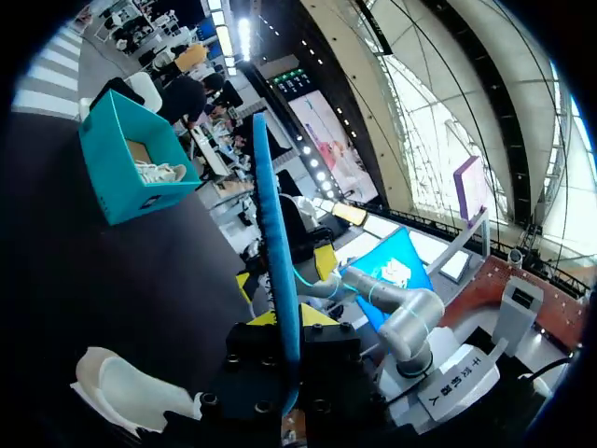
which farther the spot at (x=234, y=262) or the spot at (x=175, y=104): The spot at (x=175, y=104)
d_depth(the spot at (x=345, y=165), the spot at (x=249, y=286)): 607 cm
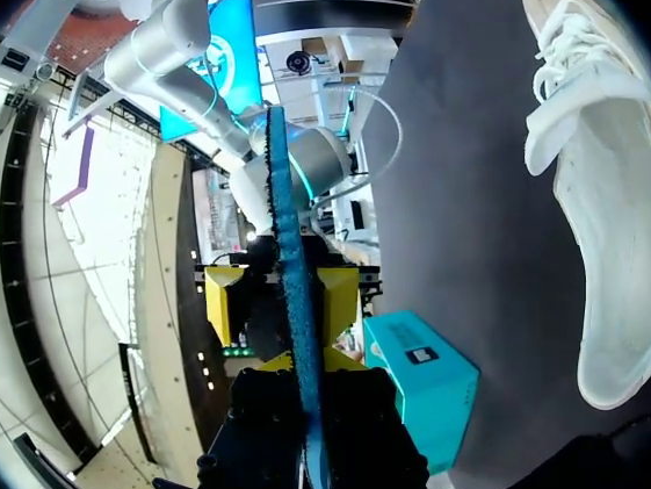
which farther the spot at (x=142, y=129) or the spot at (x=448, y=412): The spot at (x=142, y=129)
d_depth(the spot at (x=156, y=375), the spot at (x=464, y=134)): 378 cm
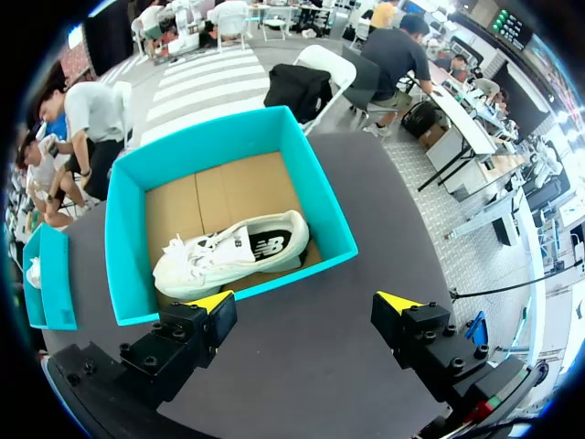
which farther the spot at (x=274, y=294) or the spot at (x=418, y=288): The spot at (x=418, y=288)
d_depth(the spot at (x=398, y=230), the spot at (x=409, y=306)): 35 cm
